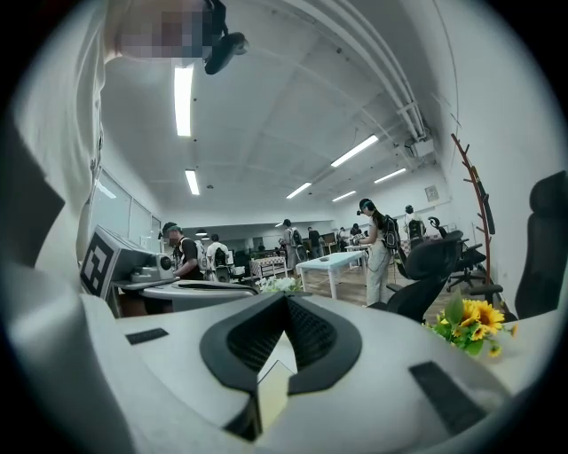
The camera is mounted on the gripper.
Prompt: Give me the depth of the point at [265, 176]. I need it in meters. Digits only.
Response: 4.56

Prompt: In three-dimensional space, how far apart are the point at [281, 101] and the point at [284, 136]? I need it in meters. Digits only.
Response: 0.93

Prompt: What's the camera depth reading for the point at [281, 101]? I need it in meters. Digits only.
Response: 2.03

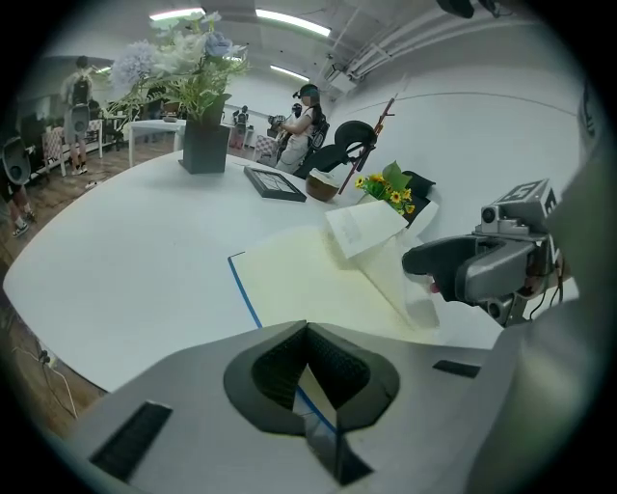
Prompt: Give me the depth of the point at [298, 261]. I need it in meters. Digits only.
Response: 0.17

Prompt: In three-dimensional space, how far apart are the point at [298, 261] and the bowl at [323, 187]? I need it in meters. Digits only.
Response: 0.27

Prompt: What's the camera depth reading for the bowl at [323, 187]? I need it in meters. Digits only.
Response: 0.37

